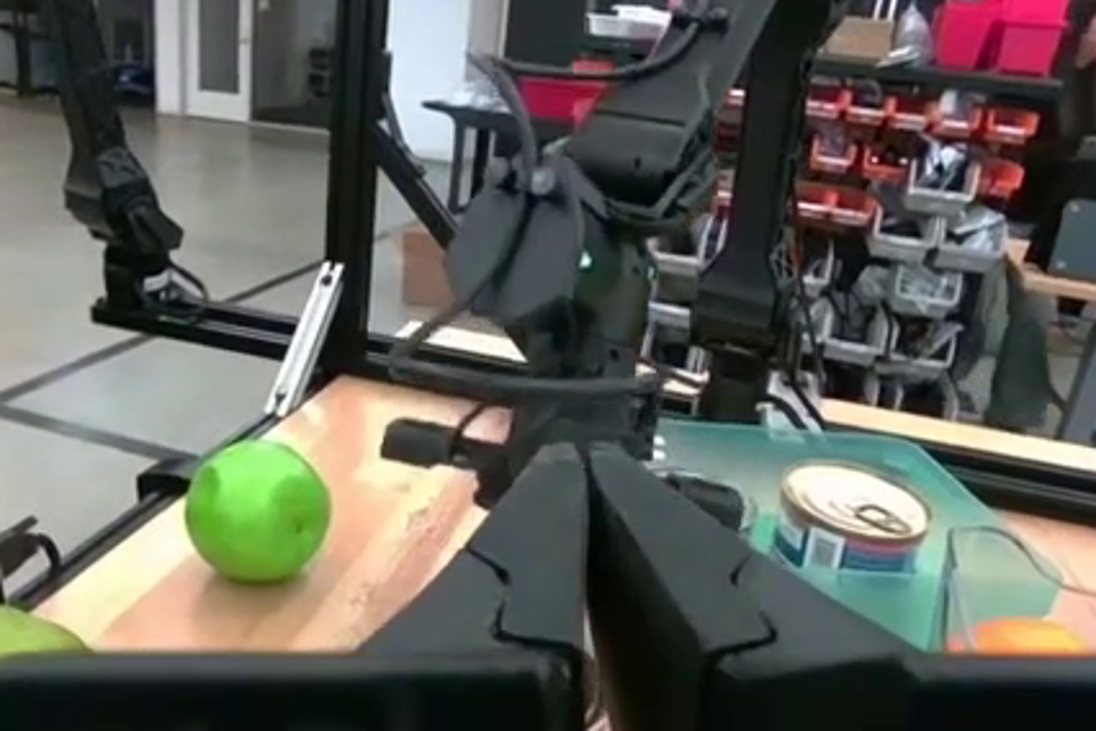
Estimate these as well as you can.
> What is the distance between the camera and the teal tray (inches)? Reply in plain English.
Estimated at 24.3 in.
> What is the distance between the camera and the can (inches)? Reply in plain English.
Estimated at 18.7 in.
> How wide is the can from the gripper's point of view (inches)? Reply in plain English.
I'd estimate 3.2 in.
